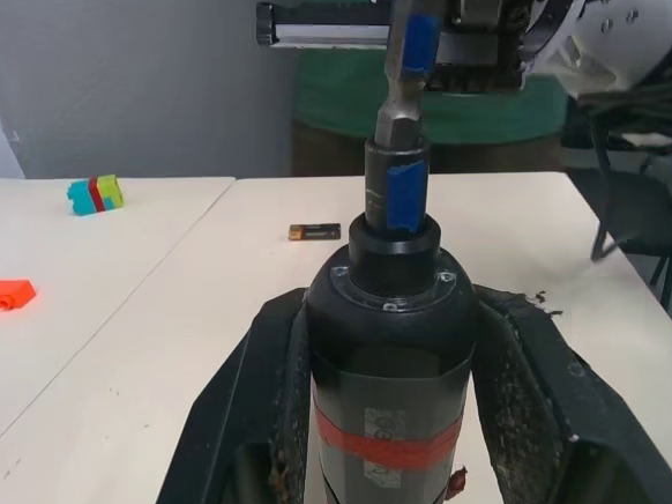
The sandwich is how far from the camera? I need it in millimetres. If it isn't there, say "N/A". N/A
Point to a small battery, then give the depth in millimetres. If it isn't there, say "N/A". (x=313, y=230), 444 millimeters
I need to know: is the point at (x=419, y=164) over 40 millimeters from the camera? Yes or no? yes
